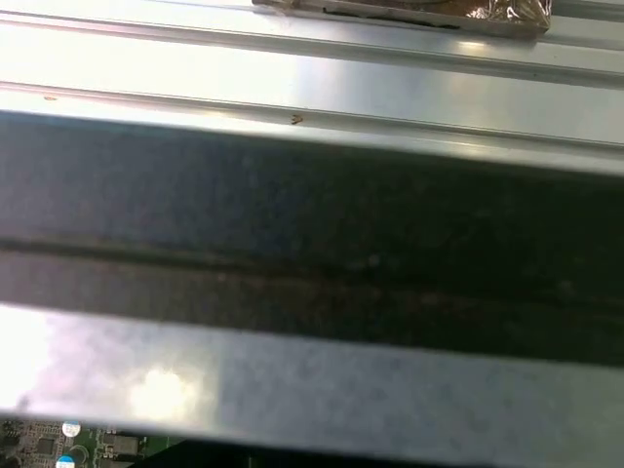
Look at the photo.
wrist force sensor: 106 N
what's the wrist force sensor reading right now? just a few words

it reads 106 N

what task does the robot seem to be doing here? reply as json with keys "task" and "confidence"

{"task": "possibly handling or taking apart electronic hardware", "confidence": "low"}

Quick one: depth of pixel (208, 103)? (Unit: inches)

8.1 in

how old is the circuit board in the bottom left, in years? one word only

unknown

Can you see whether pixel (105, 31) or pixel (23, 440) is farther from the camera?

pixel (105, 31)

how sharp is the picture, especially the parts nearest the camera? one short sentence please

the nearest parts look soft and blurry.

